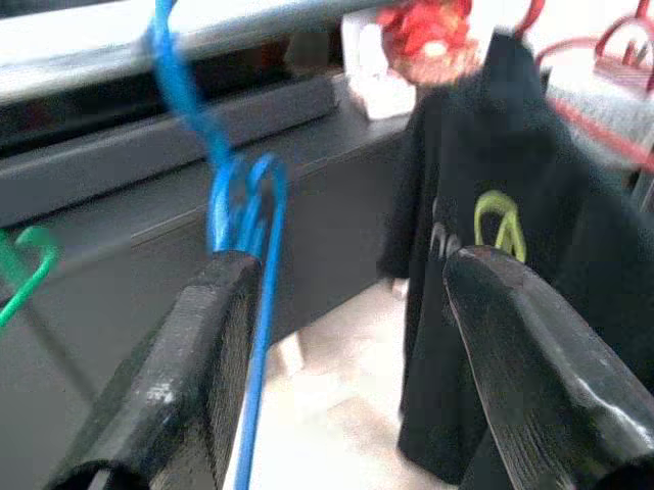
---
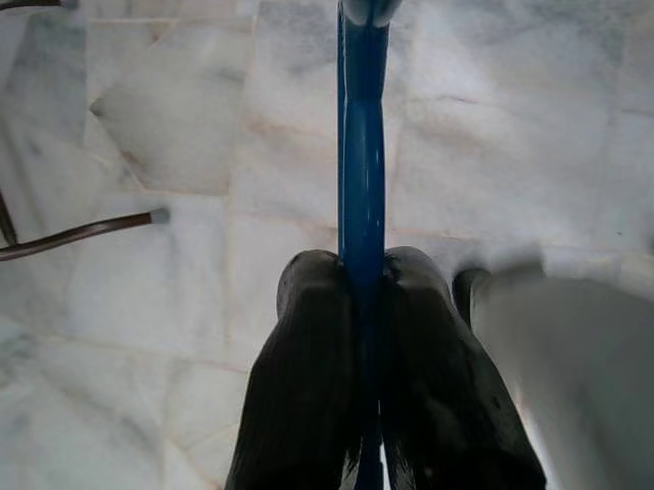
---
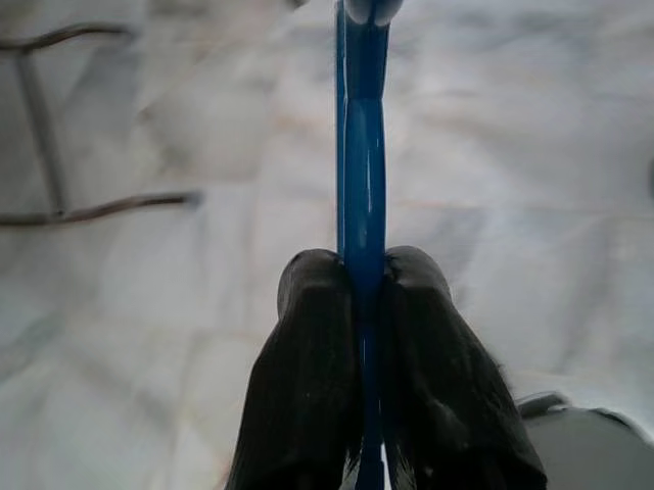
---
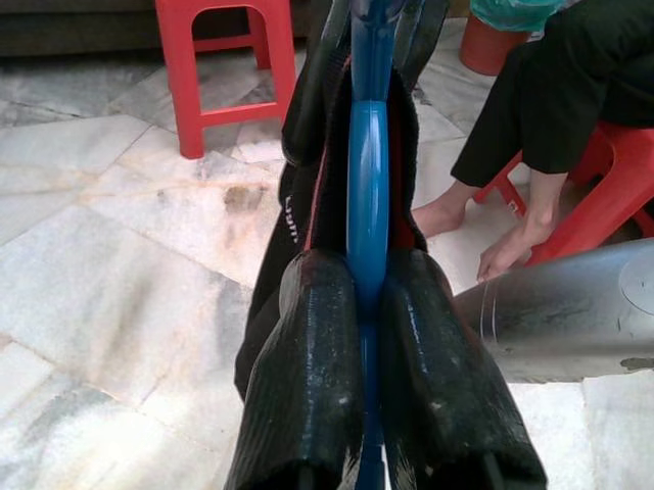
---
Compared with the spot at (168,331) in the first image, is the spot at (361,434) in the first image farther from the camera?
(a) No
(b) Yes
b

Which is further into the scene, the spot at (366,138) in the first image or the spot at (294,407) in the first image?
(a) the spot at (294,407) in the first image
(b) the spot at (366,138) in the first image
a

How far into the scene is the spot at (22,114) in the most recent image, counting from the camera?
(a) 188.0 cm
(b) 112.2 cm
b

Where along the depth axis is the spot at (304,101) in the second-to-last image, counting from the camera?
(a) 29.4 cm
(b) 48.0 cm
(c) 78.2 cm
c

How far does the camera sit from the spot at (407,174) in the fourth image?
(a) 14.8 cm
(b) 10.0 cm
b

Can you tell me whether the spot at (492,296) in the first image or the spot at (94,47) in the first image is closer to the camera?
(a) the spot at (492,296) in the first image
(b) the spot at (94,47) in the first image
a

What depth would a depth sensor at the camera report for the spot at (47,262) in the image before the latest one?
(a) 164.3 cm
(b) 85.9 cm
b

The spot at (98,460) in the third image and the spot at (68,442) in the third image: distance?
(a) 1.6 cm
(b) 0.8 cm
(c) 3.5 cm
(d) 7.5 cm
d

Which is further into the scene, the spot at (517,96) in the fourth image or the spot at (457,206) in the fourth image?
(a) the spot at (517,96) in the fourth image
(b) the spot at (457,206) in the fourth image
b

